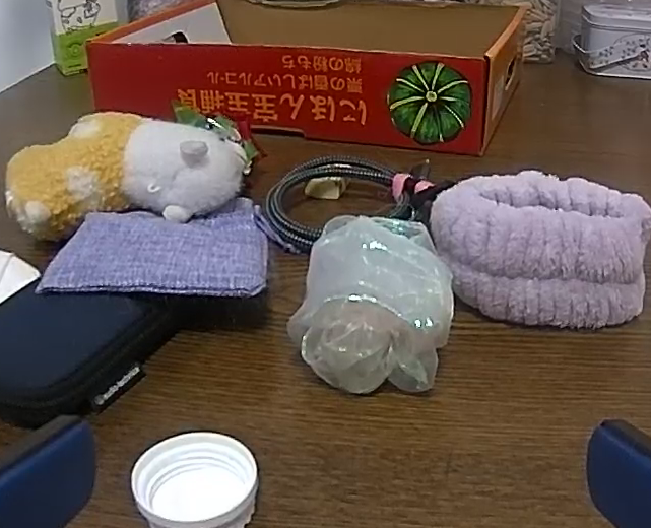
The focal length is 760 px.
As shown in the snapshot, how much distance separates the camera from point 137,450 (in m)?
0.273

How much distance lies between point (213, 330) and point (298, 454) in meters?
0.092

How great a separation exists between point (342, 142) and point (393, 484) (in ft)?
1.103

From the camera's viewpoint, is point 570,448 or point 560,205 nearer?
point 570,448

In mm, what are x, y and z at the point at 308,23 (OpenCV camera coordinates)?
(-18, -245, 747)

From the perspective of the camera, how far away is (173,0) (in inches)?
31.35

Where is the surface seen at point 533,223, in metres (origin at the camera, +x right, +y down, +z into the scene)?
(0.087, -0.017, 0.309)

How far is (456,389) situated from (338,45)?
0.527 metres

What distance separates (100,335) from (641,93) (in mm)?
562

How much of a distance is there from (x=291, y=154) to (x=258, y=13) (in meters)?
0.299

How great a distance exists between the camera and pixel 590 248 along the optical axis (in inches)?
12.00

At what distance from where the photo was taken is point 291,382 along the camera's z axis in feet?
1.007

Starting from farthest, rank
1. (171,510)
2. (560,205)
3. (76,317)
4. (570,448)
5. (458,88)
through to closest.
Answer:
(458,88) → (560,205) → (76,317) → (570,448) → (171,510)

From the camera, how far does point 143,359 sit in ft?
1.049

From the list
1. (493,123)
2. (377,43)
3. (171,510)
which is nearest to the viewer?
(171,510)

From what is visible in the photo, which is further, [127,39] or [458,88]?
[127,39]

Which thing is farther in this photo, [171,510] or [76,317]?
[76,317]

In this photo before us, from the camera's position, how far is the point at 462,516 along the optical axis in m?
0.238

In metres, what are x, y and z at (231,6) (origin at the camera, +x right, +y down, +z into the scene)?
(-0.101, -0.273, 0.767)

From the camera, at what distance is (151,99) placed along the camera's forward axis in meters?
0.587

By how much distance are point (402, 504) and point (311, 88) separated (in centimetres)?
35.7

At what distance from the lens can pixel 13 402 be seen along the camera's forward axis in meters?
0.268

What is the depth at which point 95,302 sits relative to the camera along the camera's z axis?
0.309 meters
